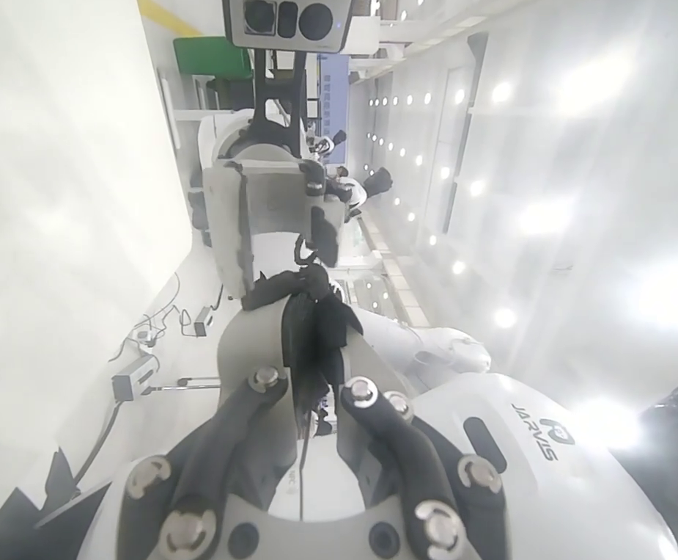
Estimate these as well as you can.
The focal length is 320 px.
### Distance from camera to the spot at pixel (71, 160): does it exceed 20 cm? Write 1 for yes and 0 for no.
1

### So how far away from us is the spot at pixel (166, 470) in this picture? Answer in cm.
~6.6 cm

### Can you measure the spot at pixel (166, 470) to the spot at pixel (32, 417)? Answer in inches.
~15.4 in

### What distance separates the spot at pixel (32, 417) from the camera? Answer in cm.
~31.4 cm

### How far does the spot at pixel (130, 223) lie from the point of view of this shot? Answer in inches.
~20.7 in

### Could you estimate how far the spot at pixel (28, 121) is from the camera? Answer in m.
~0.344 m

